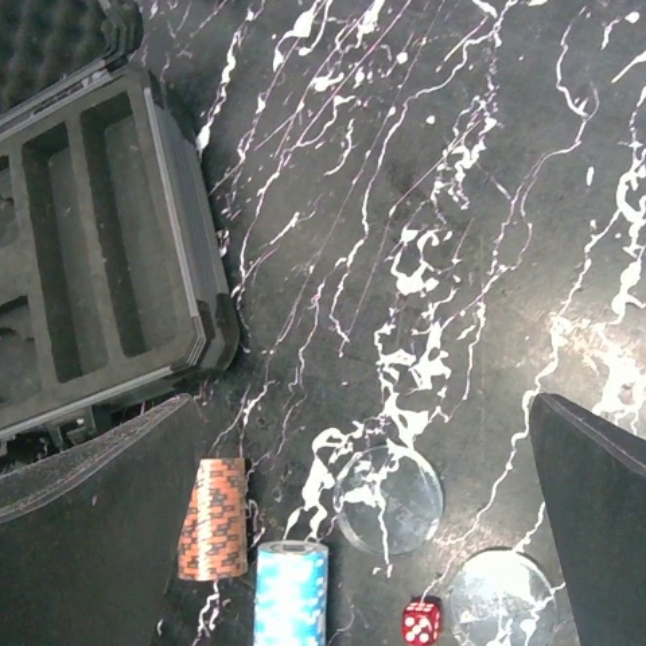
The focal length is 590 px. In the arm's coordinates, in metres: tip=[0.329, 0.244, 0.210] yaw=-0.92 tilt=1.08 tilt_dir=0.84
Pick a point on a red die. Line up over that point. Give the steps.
Red die: pixel (421, 611)
Where the gripper would land: (481, 418)
Offset right in the picture: about -0.035 m
Offset up in the picture: about -0.103 m
Picture right, in the arm's axes = (cos(yaw), sin(yaw)) = (cos(-0.92), sin(-0.92)) = (0.606, -0.796)
Picture up, in the arm's axes = (-sin(yaw), cos(yaw)) = (0.796, 0.606)
Move = offset right * picture right + offset up * picture up = -0.035 * (0.606, -0.796) + (-0.103) * (0.796, 0.606) = (-0.103, -0.035) m
Target = tip + move = (0.329, 0.244) + (-0.103, -0.035) = (0.226, 0.209) m
Length of the move = sqrt((-0.103)^2 + (-0.035)^2) = 0.109 m
Lined up to begin with (within 0.02 m)? 0.109 >= 0.02, so no
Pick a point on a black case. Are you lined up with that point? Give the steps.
Black case: pixel (22, 299)
Where the gripper would land: (481, 418)
Offset right in the picture: about -0.290 m
Offset up in the picture: about 0.083 m
Picture right, in the arm's axes = (cos(yaw), sin(yaw)) = (cos(-0.92), sin(-0.92)) = (0.606, -0.796)
Picture up, in the arm's axes = (-sin(yaw), cos(yaw)) = (0.796, 0.606)
Move = offset right * picture right + offset up * picture up = -0.290 * (0.606, -0.796) + 0.083 * (0.796, 0.606) = (-0.110, 0.281) m
Target = tip + move = (0.329, 0.244) + (-0.110, 0.281) = (0.219, 0.525) m
Length of the move = sqrt((-0.110)^2 + 0.281^2) = 0.302 m
Lined up (within 0.02 m)? 0.302 >= 0.02, so no
